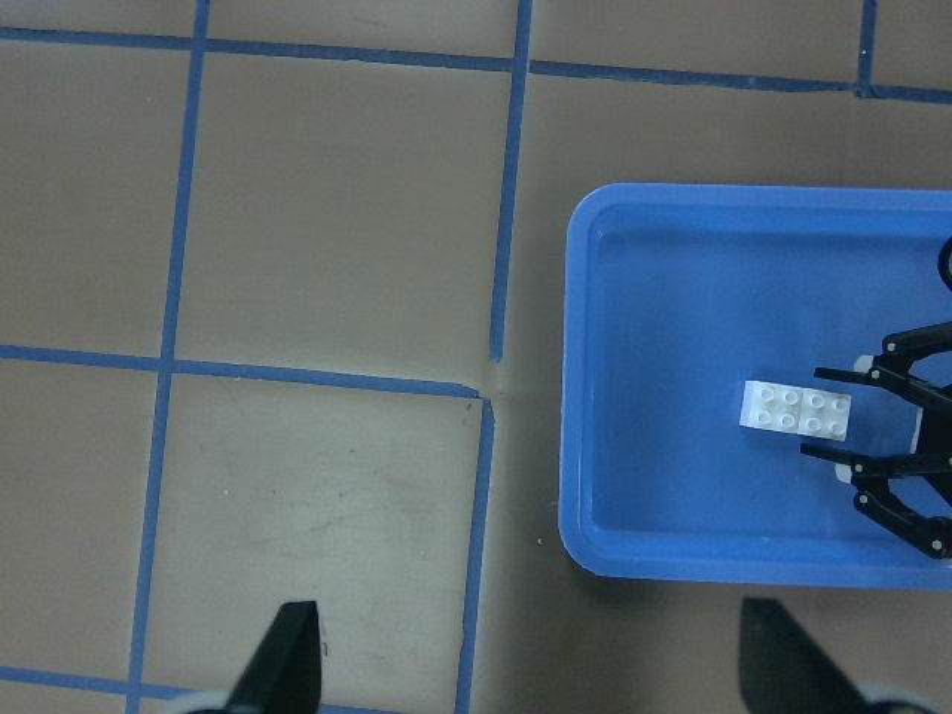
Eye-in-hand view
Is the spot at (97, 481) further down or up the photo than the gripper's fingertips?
The spot at (97, 481) is further up in the photo.
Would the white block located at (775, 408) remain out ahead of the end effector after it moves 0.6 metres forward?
No.
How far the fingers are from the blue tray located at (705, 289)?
Estimated at 0.38 metres.
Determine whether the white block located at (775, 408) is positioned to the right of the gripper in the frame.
Yes.
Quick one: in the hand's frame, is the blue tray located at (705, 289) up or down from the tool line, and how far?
It's 0.07 metres up.
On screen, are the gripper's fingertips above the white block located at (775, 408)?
No.
